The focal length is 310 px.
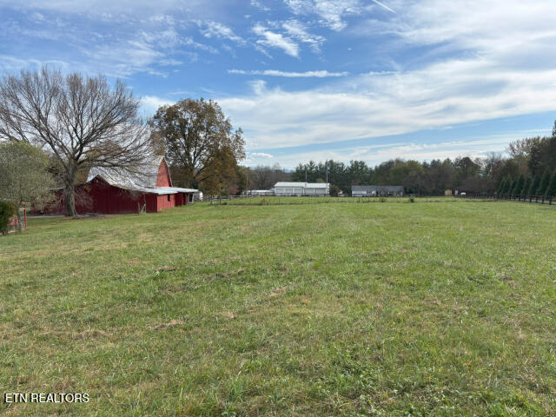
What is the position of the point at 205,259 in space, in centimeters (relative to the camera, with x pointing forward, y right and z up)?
(828, -196, -137)

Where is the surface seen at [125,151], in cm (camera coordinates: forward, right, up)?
(2567, -1277, 477)

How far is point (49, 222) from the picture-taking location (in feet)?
76.5

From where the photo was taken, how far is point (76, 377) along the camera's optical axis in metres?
3.09

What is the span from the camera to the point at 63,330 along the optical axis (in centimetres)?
426

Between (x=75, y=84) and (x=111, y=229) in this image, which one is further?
(x=75, y=84)

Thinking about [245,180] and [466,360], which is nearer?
[466,360]

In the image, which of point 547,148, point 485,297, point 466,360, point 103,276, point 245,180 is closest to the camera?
point 466,360

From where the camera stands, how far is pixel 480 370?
3.01m

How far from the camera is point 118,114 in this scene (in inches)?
987

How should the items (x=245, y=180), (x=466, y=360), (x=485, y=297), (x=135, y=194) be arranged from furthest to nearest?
(x=245, y=180)
(x=135, y=194)
(x=485, y=297)
(x=466, y=360)

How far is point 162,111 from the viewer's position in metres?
42.8

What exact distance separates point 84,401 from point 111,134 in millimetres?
26641

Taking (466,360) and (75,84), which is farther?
(75,84)

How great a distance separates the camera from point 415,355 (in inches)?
130

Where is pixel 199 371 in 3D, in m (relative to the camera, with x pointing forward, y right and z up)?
(3.11, -0.80, -1.65)

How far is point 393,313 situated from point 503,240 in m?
7.82

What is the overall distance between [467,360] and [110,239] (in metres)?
13.0

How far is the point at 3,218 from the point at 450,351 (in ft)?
71.6

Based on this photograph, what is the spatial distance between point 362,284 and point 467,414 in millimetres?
3356

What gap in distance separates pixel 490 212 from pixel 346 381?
2288 centimetres

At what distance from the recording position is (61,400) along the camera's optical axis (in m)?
2.77

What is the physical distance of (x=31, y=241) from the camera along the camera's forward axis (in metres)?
12.9
